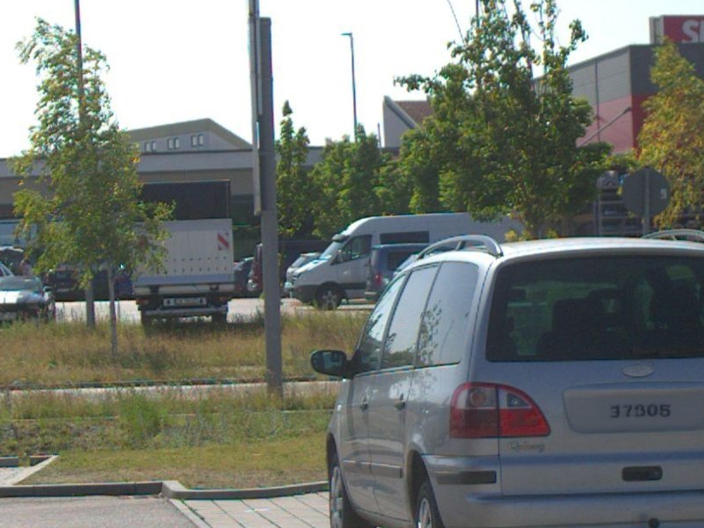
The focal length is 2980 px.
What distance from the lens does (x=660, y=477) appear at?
13484 millimetres

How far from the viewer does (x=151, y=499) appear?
21.7m

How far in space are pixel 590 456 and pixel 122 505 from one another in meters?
8.34

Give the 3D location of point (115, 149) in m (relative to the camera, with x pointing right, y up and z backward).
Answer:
(-4.88, 2.36, -61.41)

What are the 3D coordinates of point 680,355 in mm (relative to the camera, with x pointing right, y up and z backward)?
(1480, -412, -13544)

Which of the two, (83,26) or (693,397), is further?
(83,26)

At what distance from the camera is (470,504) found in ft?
44.9

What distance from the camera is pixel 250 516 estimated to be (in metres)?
20.3

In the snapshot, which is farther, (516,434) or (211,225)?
(211,225)

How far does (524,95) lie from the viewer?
109 feet

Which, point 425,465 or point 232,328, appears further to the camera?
point 232,328

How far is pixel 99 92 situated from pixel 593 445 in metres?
48.6

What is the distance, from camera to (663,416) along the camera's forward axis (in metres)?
13.6

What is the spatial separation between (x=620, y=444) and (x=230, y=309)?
179 feet

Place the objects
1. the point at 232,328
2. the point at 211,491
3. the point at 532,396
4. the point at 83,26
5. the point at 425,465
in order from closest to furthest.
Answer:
the point at 532,396 < the point at 425,465 < the point at 211,491 < the point at 83,26 < the point at 232,328

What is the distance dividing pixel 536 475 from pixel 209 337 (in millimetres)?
51555

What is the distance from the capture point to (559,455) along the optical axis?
13474mm

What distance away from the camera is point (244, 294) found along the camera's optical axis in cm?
6765

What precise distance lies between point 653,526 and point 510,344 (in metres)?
1.04

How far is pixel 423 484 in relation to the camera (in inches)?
577

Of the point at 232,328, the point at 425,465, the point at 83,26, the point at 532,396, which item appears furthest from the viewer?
the point at 232,328

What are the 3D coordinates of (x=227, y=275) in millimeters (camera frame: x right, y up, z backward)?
(-2812, -259, -67549)

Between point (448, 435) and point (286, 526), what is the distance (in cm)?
544
